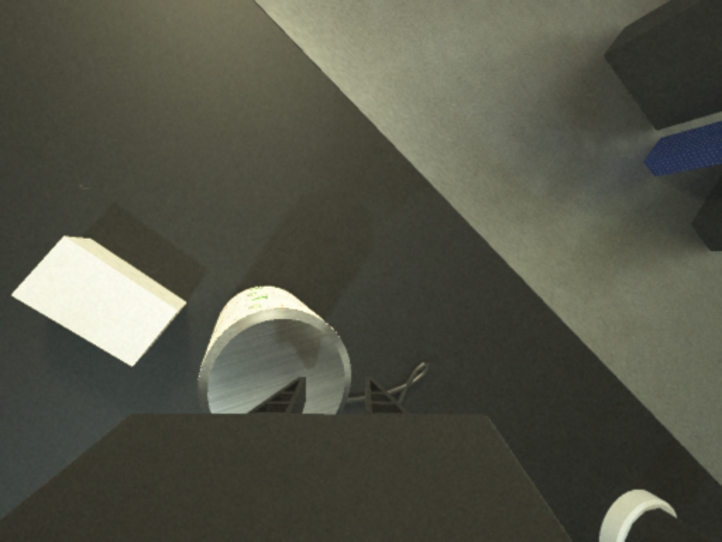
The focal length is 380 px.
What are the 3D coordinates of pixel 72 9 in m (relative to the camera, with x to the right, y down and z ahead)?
(-0.179, -0.163, 0.235)

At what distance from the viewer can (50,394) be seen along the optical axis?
9.47 inches

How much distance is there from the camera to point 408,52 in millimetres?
1163

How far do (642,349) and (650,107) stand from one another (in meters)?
0.935

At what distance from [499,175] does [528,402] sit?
1076 mm

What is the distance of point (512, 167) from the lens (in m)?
1.295

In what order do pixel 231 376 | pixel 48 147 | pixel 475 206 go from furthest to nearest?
pixel 475 206 → pixel 48 147 → pixel 231 376

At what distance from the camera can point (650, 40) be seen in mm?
1252

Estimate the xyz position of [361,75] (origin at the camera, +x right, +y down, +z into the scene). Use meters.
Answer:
(0.002, -0.580, 1.122)

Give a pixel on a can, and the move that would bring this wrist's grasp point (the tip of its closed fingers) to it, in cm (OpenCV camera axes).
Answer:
(272, 356), offset (-2.7, -1.1, 0.9)

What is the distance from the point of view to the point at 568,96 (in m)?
1.354

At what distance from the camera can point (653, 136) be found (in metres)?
1.486

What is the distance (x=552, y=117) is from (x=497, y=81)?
25.1 centimetres

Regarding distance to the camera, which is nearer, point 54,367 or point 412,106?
point 54,367

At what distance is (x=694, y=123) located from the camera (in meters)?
1.552

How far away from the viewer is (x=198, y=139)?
26.0 centimetres

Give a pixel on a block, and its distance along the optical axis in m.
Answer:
(100, 298), 0.213 m

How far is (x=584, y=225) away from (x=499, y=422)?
130.4cm
